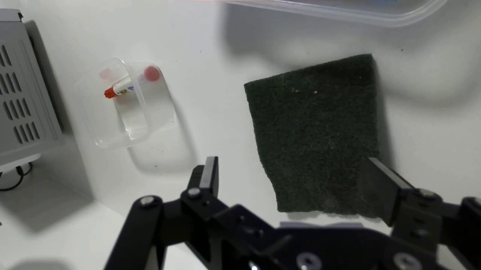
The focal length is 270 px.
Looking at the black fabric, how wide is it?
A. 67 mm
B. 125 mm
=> B. 125 mm
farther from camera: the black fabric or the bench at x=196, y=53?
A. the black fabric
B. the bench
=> B. the bench
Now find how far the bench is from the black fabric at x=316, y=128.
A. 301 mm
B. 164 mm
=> B. 164 mm
